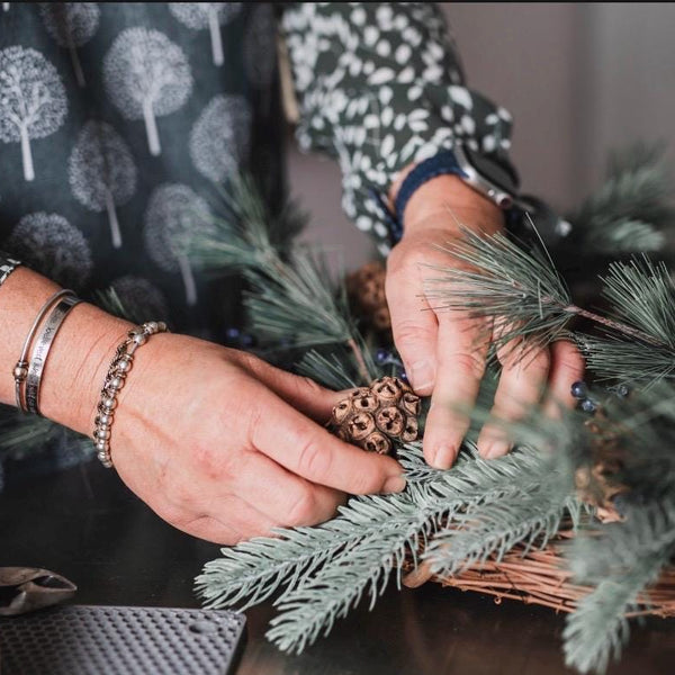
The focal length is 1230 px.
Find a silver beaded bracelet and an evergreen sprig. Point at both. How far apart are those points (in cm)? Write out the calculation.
Silver beaded bracelet: pixel (117, 385), depth ≈ 60.3 cm
Evergreen sprig: pixel (360, 542), depth ≈ 56.8 cm
Offset in the image plane ≈ 13.9 cm
Depth offset = 60.3 - 56.8 = 3.5 cm
Straight-line distance = √(offset in the image plane² + depth offset²) = √(13.9² + 3.5²) = 14.3 cm
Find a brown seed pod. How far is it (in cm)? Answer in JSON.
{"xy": [378, 415], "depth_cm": 59.1}
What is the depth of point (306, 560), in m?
0.563
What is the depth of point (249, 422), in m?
0.568
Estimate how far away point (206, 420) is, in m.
0.572
